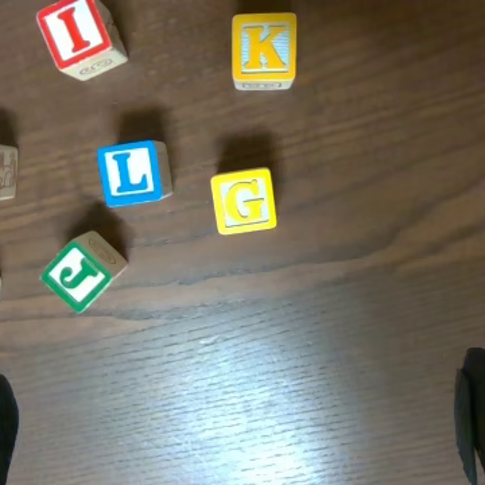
Q1. How far in the gripper's pointing direction does the yellow block at 244,201 lie beyond the fingertips? Report lengths in centimeters.
A1. 13.5

Q2. Which direction and how far sideways to align the fingertips with the yellow block at 244,201? Report lengths in centimeters. Use signs: + is right.
A2. +1.0

